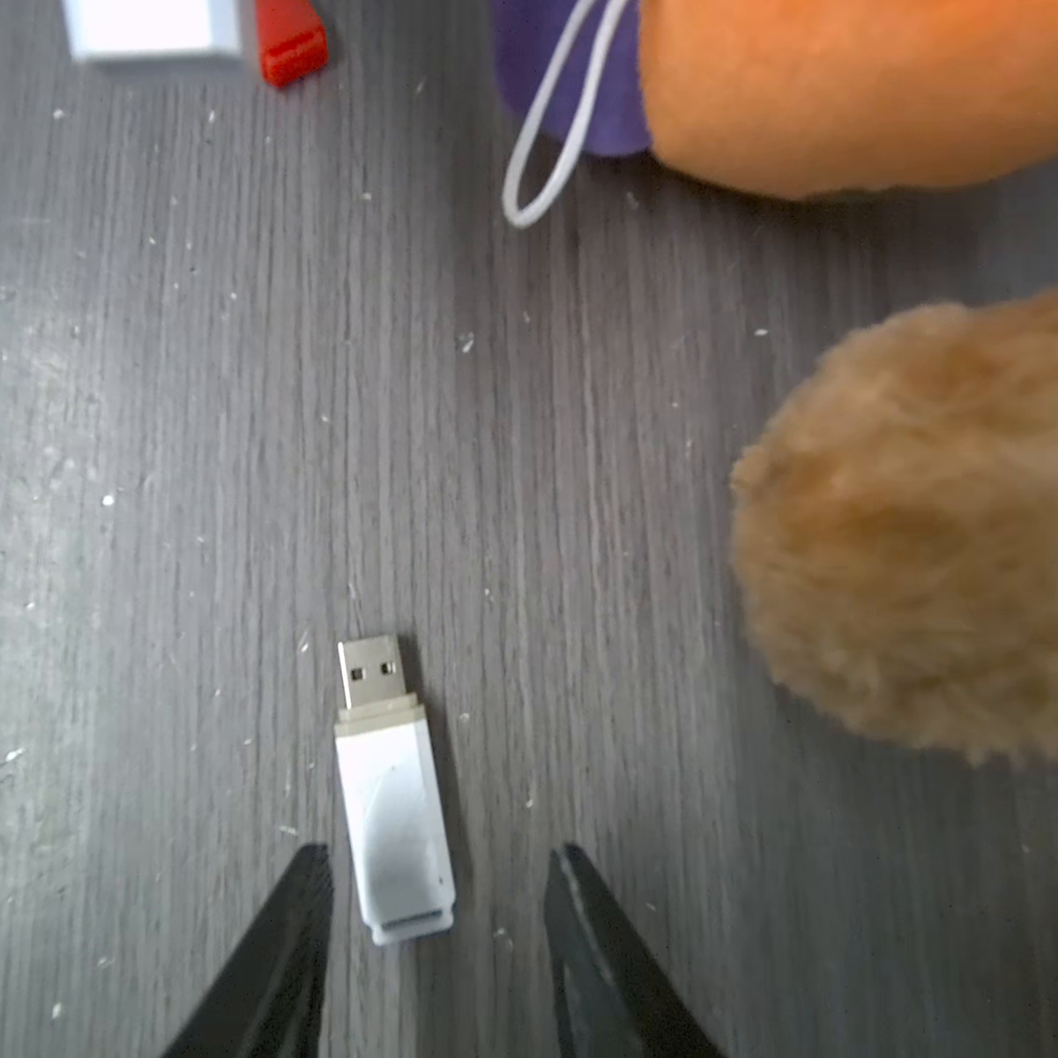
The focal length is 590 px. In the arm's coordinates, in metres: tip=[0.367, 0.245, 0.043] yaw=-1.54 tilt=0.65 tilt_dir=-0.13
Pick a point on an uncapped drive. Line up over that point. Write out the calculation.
Uncapped drive: at (382, 787)
Going straight down, the gripper lands at: (442, 836)
Error right in the picture ≈ -0.012 m
Error up in the picture ≈ 0.008 m
Picture right, in the arm's axes = (cos(yaw), sin(yaw)) = (cos(-1.54), sin(-1.54)) = (0.031, -1.000)
Picture up, in the arm's axes = (-sin(yaw), cos(yaw)) = (1.000, 0.031)
Move = error right * picture right + error up * picture up = -0.012 * (0.031, -1.000) + 0.008 * (1.000, 0.031) = (0.008, 0.012) m
New position = tip + move = (0.367, 0.245) + (0.008, 0.012) = (0.375, 0.257) m
Distance to move = sqrt(0.008^2 + 0.012^2) = 0.014 m
Lined up before the move (within 0.02 m)? 0.014 < 0.02, so yes
